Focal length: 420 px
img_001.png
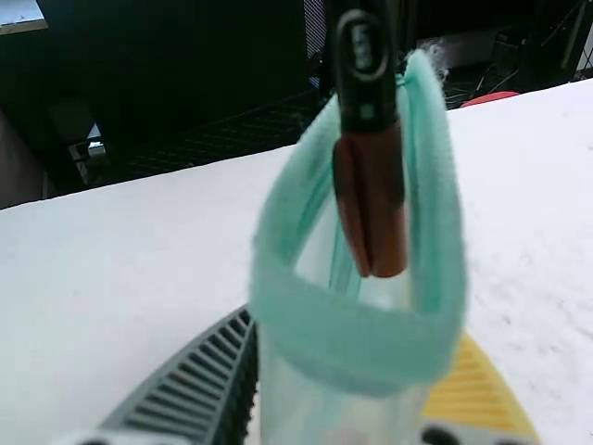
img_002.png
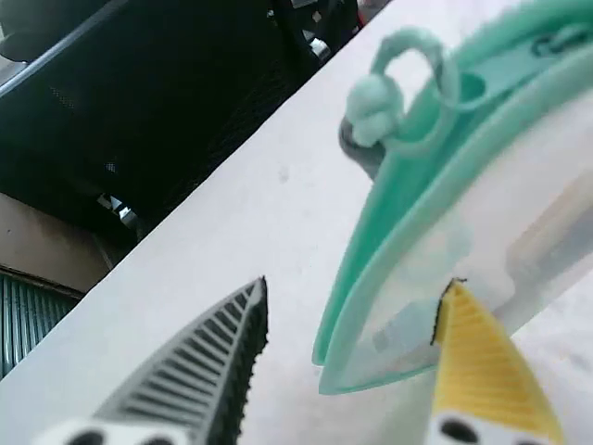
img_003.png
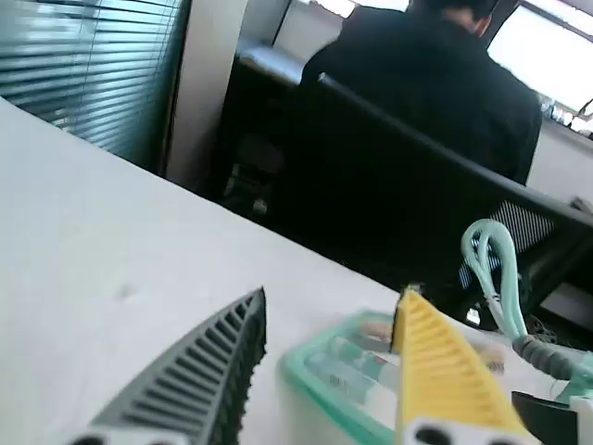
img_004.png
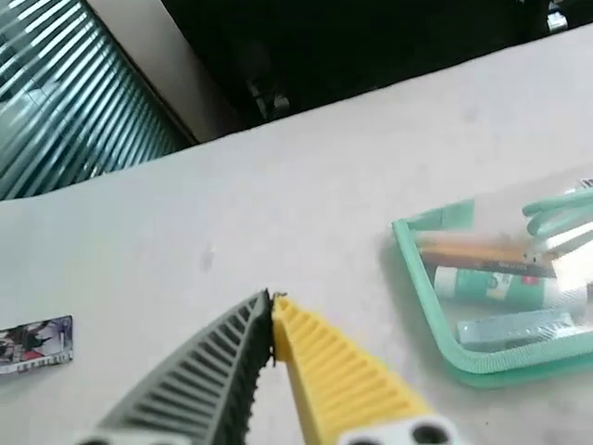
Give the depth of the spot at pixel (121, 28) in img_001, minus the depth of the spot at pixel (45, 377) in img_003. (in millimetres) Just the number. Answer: 411
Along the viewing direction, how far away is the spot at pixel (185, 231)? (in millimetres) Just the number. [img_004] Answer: 440
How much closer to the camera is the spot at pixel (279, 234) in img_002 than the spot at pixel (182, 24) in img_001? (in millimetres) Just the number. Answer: 300
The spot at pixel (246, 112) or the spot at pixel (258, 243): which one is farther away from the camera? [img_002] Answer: spot at pixel (246, 112)
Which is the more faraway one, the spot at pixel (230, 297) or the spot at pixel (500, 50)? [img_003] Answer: spot at pixel (500, 50)
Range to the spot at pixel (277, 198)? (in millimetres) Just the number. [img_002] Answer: 451
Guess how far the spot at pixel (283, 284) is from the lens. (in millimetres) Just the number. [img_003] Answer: 468
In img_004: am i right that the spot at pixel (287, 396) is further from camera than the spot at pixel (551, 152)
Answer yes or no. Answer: no
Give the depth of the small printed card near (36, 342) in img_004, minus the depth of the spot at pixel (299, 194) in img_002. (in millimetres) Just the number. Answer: -76
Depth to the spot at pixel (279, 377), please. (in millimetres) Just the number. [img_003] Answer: 353
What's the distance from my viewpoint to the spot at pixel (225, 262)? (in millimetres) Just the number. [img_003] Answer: 466
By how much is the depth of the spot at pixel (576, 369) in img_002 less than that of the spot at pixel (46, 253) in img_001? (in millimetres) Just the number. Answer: 175
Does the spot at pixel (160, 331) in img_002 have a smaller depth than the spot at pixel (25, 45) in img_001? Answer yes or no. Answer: yes
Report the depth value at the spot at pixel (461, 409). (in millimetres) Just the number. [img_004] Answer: 231
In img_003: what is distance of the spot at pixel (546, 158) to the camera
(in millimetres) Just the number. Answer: 2134
